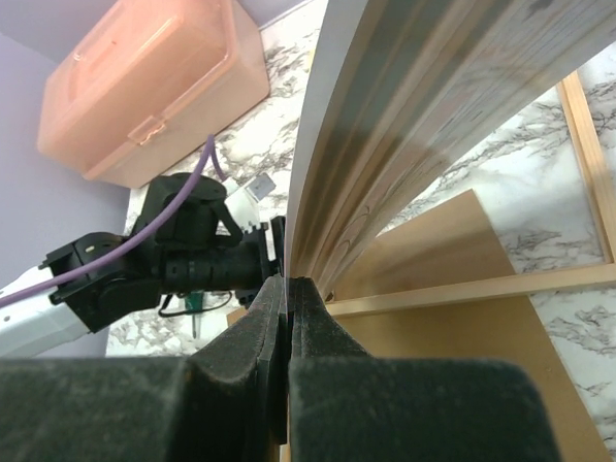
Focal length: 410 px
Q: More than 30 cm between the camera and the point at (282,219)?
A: yes
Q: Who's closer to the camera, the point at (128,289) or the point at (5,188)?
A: point at (128,289)
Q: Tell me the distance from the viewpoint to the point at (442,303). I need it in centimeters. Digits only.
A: 45.0
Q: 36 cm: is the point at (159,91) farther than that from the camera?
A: yes
